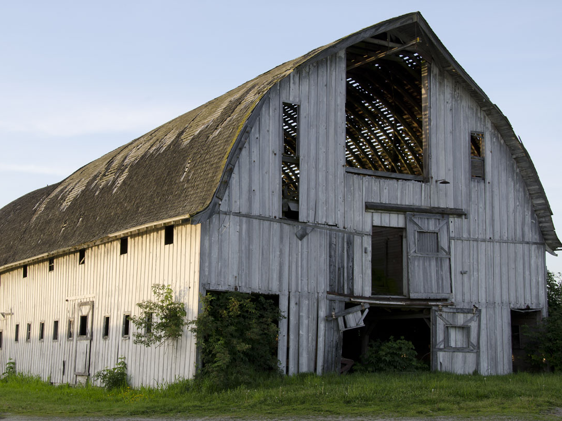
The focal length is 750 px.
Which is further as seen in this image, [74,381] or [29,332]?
[29,332]

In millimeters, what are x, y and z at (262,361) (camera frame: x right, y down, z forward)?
(-464, 3842, 19172)

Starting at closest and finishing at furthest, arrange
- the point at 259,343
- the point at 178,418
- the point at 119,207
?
the point at 178,418 < the point at 259,343 < the point at 119,207

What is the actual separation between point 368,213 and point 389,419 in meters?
8.82

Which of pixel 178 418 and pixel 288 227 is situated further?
pixel 288 227

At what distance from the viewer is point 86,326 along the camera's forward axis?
24.8 meters

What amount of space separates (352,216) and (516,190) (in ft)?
19.7

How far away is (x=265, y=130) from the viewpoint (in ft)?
67.6

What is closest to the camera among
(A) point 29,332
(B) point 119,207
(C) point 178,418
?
(C) point 178,418

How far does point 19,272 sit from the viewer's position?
30.4 m

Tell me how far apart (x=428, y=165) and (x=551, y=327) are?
6.26m

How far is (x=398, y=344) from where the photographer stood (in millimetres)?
21686

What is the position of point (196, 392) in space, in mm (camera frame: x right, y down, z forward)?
(-2043, 4388, 18141)

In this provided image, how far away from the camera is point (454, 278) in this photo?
899 inches

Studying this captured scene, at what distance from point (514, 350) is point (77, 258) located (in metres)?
15.0

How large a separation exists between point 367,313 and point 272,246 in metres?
5.32

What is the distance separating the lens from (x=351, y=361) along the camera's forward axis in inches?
870

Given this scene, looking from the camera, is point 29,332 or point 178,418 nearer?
point 178,418

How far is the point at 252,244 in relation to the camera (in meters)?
20.0

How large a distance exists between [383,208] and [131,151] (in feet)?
34.1

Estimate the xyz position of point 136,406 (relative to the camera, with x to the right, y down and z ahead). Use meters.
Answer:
(-3.33, 4.54, 17.38)

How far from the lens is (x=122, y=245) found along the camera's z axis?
23080mm

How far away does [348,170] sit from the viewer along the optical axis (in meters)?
22.1
